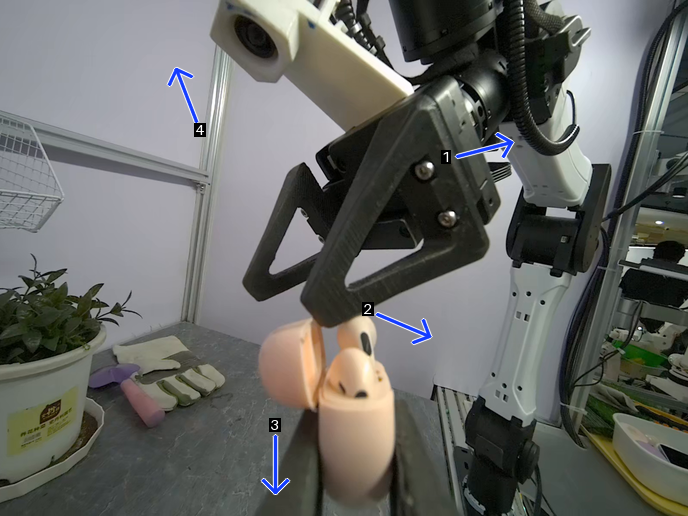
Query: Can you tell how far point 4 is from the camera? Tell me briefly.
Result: Looking through the camera, point 4 is about 696 millimetres away.
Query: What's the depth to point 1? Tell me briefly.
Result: Relative to the camera, point 1 sits at a depth of 268 millimetres.
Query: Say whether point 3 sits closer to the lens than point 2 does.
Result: Yes.
